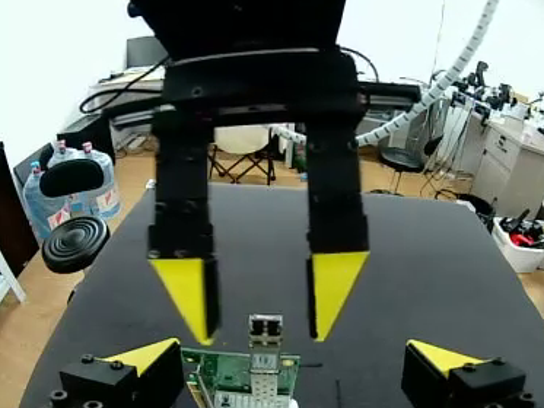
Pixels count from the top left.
(1) Depth to the point at (435, 179), please. Round it.
Solution: around 2.4m
(2) Depth to the point at (99, 197), please. Round it.
Solution: around 1.7m
(3) Depth to the point at (495, 213), please. Round it.
Solution: around 1.5m
